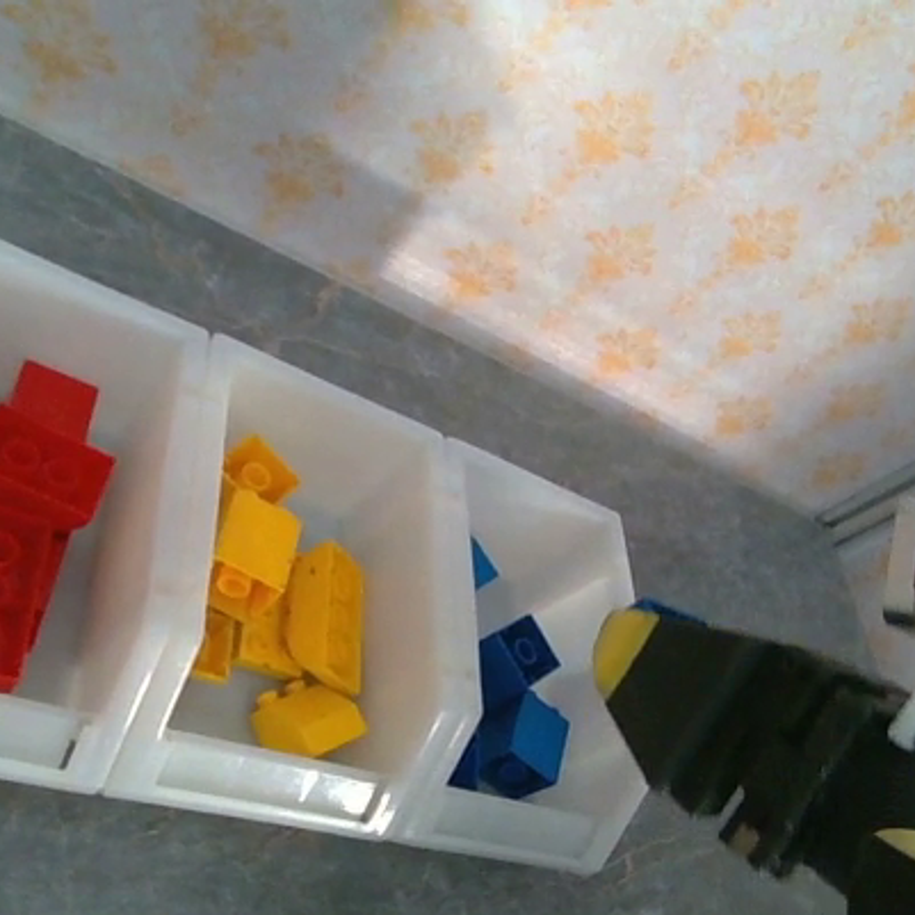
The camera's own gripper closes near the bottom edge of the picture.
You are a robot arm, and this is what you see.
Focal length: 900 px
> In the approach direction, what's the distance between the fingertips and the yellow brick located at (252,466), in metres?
Estimated 0.301 m.
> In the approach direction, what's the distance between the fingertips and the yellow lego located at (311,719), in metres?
Estimated 0.232 m.
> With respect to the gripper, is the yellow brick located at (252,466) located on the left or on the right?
The yellow brick located at (252,466)? left.
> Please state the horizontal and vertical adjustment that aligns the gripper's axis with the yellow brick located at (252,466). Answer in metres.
Shift 0.069 m left and 0.067 m down.
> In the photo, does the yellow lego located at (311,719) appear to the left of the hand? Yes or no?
yes
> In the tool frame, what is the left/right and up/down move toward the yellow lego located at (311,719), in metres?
Move 0.039 m left and 0.151 m down.
